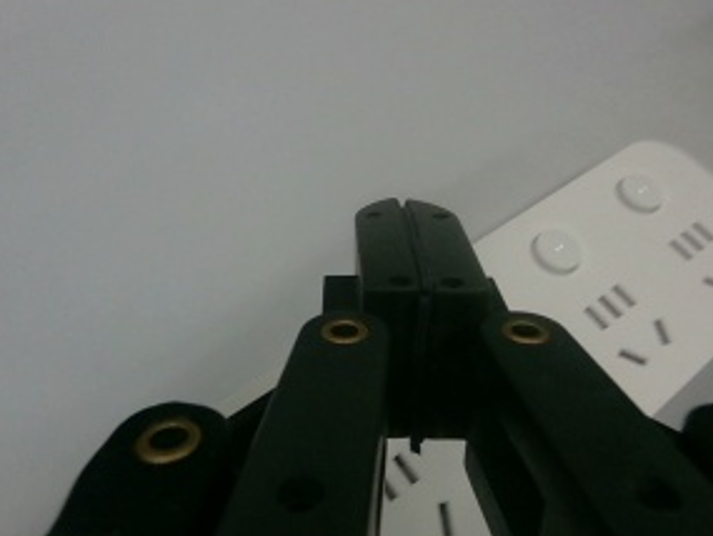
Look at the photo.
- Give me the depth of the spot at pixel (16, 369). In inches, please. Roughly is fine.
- ~6in
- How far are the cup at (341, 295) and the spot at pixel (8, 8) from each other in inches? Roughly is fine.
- No cup in view, so I can't say.
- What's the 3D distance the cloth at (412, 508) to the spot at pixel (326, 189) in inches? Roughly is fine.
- No cloth in view, so I can't say.
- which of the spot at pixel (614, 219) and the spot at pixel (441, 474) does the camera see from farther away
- the spot at pixel (614, 219)
